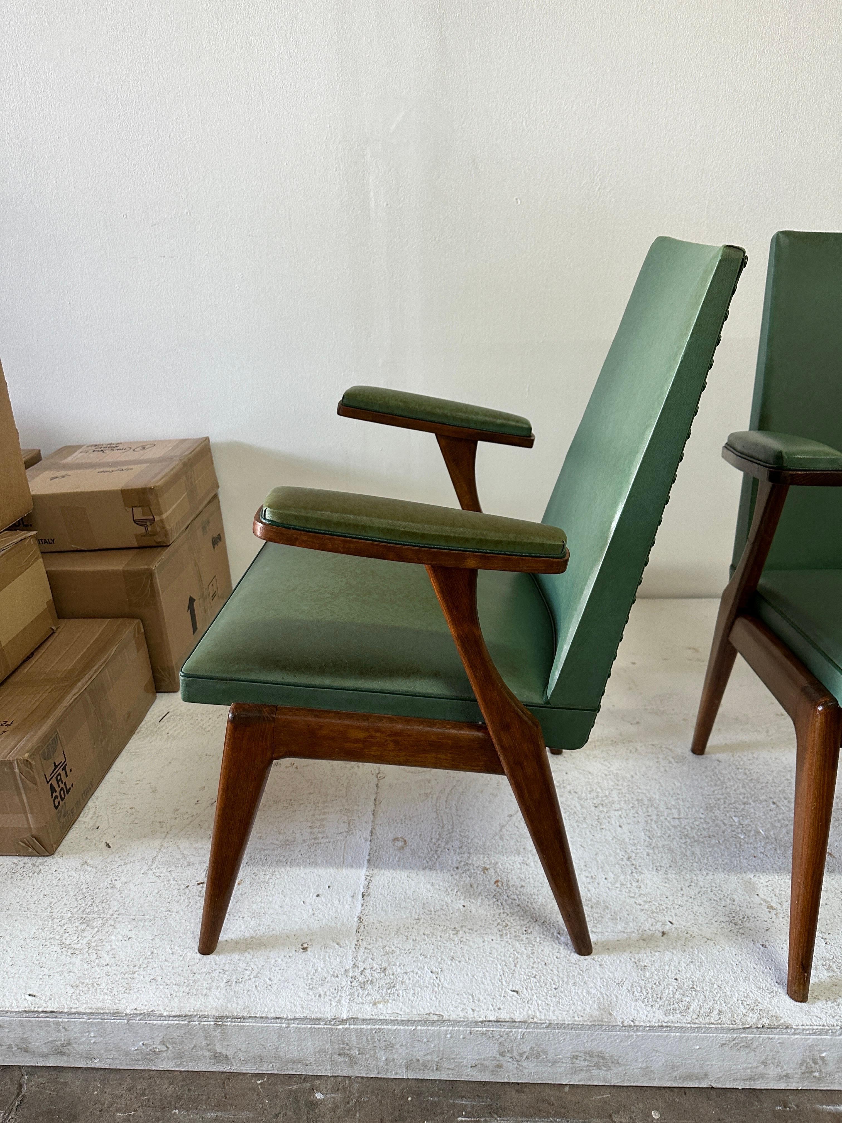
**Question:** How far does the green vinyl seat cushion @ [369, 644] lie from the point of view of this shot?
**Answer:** I'd estimate 125 cm.

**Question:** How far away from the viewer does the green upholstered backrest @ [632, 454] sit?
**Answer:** Somewhere near 117 cm.

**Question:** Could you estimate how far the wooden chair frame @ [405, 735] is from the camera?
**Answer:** It's about 124 cm away.

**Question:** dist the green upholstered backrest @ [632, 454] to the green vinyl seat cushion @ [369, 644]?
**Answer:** approx 37 cm

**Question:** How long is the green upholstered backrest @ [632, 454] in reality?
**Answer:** Around 53 cm, longest side.

